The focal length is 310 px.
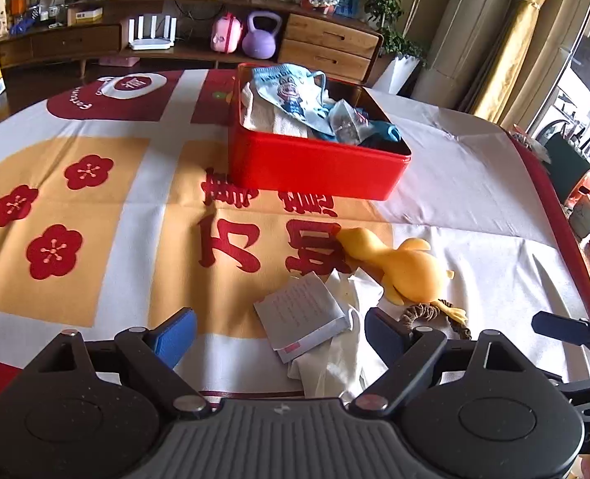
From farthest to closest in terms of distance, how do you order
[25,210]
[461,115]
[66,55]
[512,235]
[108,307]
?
[66,55] → [461,115] → [512,235] → [25,210] → [108,307]

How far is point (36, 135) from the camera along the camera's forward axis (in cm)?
27.1

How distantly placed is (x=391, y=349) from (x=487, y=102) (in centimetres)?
187.4

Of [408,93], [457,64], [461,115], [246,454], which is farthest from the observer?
[408,93]

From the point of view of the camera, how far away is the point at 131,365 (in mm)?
71

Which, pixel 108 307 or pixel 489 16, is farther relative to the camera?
pixel 489 16

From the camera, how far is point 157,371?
71mm

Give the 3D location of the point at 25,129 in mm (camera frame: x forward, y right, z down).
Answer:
(274, -356, -148)

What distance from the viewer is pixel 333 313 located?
19.4 cm

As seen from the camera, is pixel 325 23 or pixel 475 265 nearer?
pixel 475 265

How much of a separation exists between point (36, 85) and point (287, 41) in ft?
4.911

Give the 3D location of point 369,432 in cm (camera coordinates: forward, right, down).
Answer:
(5.1, 1.5, 3.7)

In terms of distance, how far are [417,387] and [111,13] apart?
6.309 feet

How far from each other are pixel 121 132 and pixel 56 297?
0.217 metres

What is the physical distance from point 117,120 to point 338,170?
278mm

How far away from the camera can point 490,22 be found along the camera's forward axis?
3.836 feet

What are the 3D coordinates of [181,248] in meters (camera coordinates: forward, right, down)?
(0.232, -0.089, 0.007)

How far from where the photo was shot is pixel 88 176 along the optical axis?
0.255 meters

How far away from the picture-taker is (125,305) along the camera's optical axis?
0.627 ft

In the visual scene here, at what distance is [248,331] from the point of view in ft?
0.670

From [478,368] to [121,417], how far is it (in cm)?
8.6

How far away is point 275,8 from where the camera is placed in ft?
4.079

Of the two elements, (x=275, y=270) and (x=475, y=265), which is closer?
(x=275, y=270)
